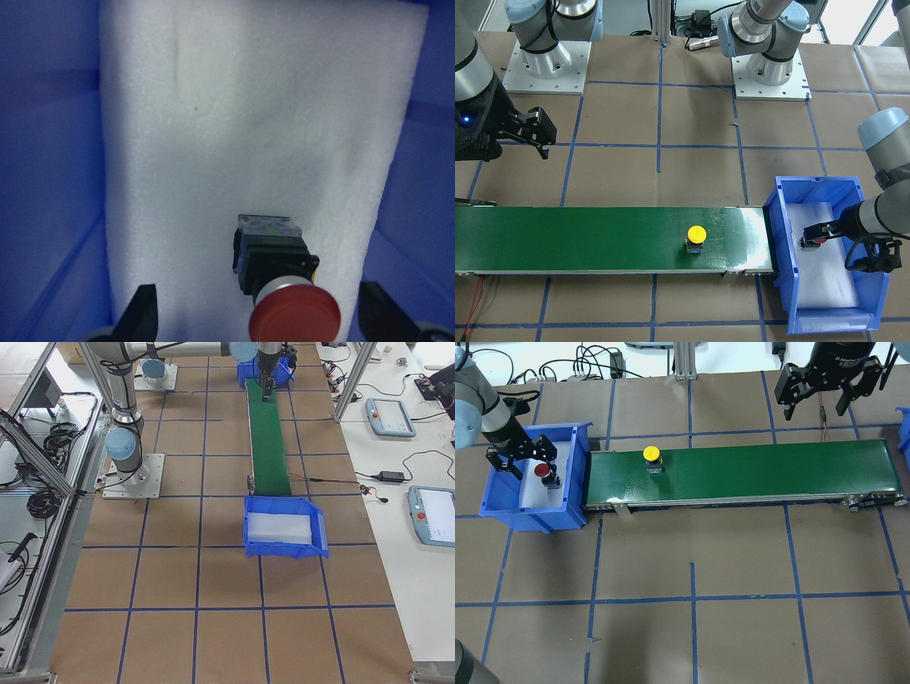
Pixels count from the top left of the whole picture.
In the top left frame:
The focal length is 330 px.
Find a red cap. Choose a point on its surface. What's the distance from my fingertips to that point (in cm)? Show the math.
Where the fingertips would meet: pixel (255, 290), depth ≈ 16.0 cm
Red cap: pixel (292, 316), depth ≈ 13.0 cm
Ahead = object depth - fingertip depth = 13.0 - 16.0 = -3.0 cm
Right of the fingertips ≈ 1.3 cm
Down from the fingertips ≈ -0.1 cm
Straight-line distance = √(ahead² + right² + down²) = √((-3.0)² + 1.3² + (-0.1)²) = 3.3 cm
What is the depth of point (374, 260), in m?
0.207
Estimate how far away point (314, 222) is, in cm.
20.7
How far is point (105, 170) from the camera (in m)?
0.186
